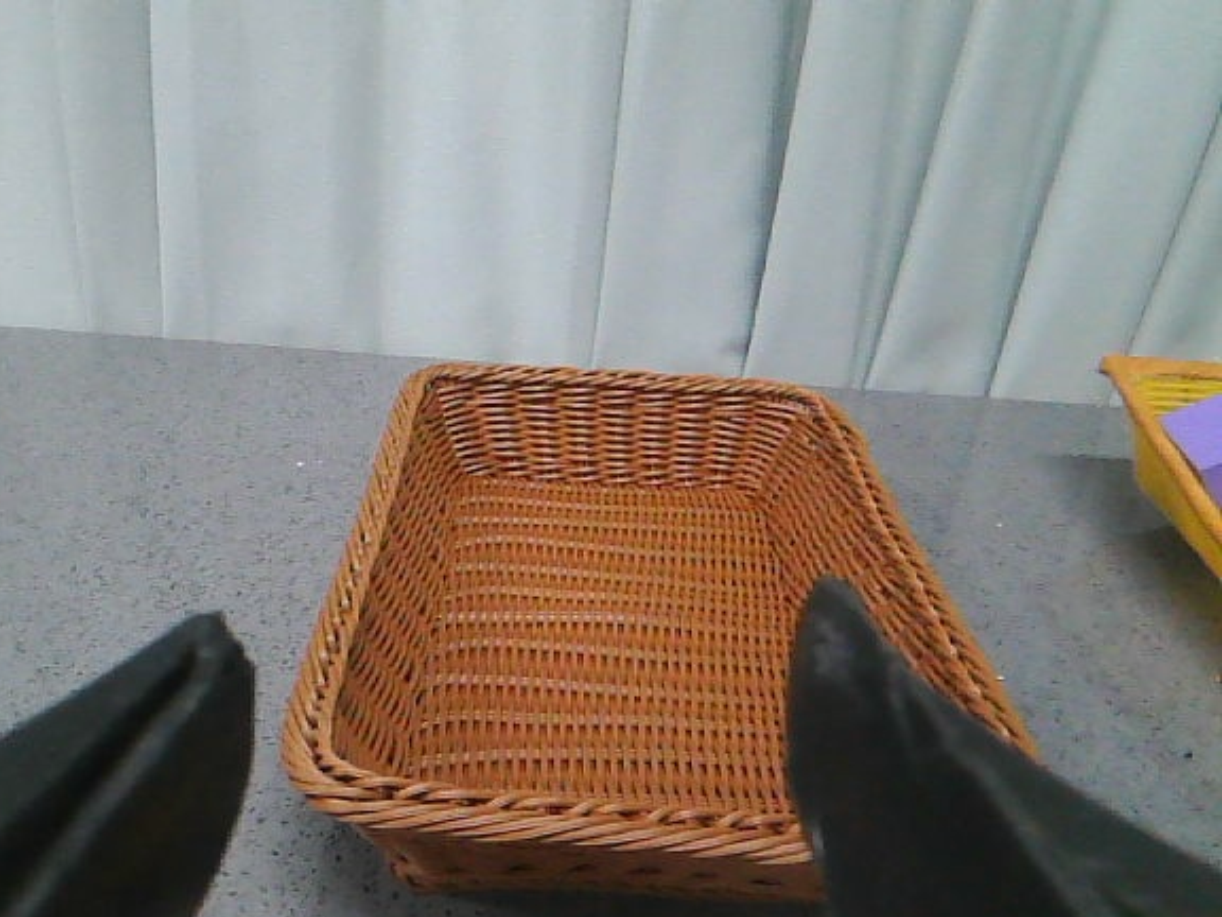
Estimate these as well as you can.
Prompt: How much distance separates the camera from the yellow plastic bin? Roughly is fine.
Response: Approximately 0.64 meters.

